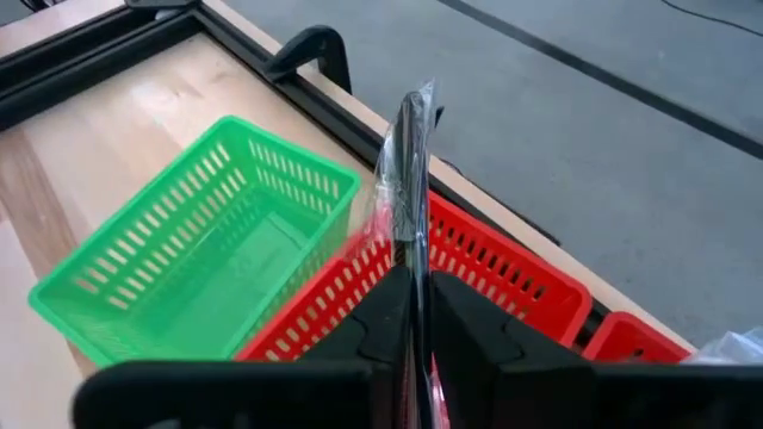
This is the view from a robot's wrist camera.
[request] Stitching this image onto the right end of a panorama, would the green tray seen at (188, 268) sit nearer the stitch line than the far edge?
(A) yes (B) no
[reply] A
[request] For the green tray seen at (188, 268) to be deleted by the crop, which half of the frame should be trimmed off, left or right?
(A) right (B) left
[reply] B
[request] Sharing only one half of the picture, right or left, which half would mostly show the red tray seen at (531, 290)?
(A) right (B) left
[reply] A
